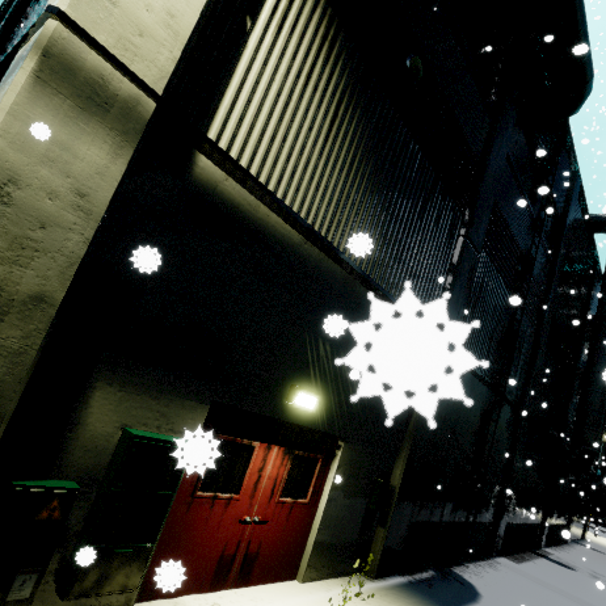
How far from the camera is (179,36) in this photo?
163 inches

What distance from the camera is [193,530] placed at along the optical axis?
5156 mm

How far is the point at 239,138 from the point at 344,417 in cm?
463

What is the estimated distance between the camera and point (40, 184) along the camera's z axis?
3.40 meters

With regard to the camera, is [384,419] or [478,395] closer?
[384,419]

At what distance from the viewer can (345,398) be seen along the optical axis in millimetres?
7026

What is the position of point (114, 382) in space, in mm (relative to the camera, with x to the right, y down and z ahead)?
(-1852, 793, 4181)

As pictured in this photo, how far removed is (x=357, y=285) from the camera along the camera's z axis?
6.97m

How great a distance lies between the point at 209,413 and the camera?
5174mm

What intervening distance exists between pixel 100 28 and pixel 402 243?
5.68 m

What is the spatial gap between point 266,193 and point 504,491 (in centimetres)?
1383

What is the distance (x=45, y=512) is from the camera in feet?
11.9

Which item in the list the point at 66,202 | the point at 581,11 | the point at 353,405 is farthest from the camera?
the point at 581,11

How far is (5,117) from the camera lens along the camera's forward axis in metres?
3.21

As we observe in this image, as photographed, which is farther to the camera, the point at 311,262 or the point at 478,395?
the point at 478,395

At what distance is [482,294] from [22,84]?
10520mm

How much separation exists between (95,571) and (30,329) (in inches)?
95.2

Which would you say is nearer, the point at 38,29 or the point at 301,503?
the point at 38,29

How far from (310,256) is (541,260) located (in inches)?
483

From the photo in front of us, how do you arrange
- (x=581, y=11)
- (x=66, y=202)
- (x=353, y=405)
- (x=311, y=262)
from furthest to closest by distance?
1. (x=581, y=11)
2. (x=353, y=405)
3. (x=311, y=262)
4. (x=66, y=202)

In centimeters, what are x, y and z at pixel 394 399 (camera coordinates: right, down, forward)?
(8, 9, 38)

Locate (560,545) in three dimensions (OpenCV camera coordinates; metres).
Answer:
(14.36, 13.48, 22.66)

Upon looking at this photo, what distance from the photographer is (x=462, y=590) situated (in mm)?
9004
